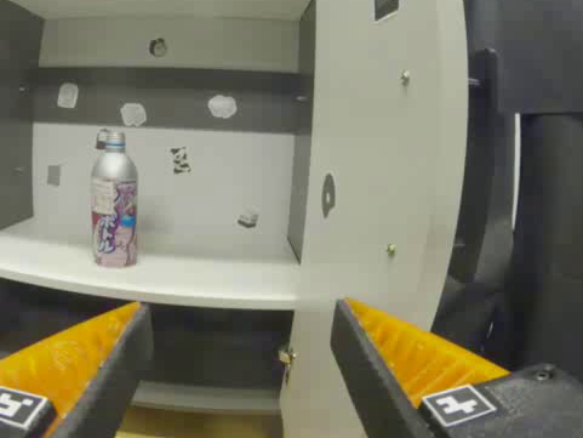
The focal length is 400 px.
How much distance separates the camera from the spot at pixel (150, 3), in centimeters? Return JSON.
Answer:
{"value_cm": 50.4}
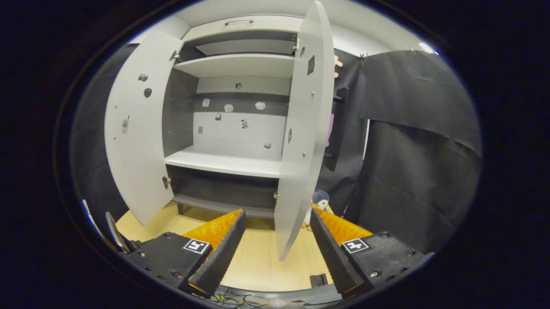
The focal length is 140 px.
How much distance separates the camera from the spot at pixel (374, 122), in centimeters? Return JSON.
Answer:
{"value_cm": 79.9}
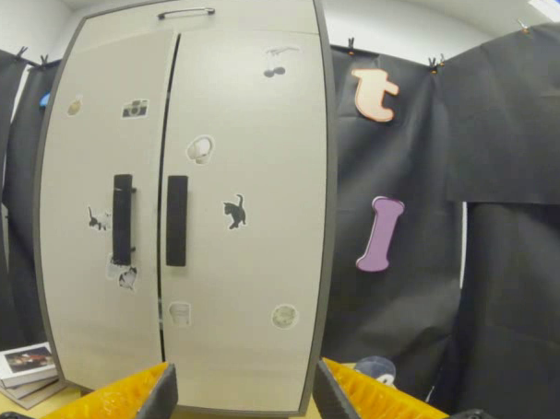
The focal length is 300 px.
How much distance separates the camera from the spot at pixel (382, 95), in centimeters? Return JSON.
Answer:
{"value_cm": 86.2}
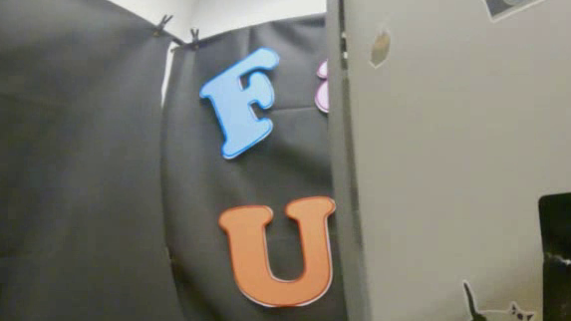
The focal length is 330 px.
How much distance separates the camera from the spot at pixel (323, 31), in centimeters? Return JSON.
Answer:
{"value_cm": 81.5}
